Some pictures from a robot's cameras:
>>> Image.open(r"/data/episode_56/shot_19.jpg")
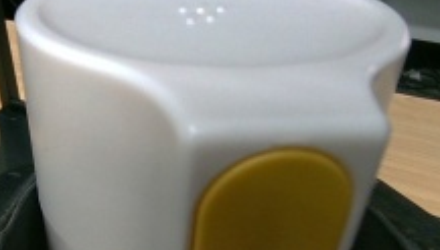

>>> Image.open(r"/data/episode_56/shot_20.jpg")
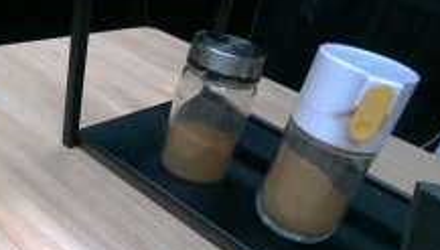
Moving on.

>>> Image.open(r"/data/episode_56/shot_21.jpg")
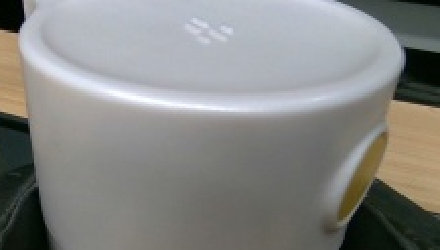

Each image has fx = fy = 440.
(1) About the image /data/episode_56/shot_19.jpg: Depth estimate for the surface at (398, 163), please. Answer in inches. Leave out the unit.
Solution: 10.8
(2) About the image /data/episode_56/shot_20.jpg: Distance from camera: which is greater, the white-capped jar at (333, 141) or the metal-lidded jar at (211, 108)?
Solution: metal-lidded jar
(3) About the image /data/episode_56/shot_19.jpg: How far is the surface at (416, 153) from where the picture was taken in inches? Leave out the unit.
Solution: 11.3
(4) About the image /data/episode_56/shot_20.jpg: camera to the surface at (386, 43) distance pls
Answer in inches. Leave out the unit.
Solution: 87.9
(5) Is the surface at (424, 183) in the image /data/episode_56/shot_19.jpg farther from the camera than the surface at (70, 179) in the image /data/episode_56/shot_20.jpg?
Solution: no
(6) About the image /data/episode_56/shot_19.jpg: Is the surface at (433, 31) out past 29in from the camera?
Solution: yes
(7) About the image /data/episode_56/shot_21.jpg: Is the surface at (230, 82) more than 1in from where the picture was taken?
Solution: yes
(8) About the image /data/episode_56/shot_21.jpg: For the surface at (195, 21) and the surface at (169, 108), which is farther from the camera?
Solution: surface at (195, 21)
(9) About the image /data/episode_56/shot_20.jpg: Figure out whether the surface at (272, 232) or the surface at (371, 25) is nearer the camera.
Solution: surface at (272, 232)
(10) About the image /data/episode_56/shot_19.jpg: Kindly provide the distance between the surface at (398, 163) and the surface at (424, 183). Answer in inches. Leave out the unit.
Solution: 0.8
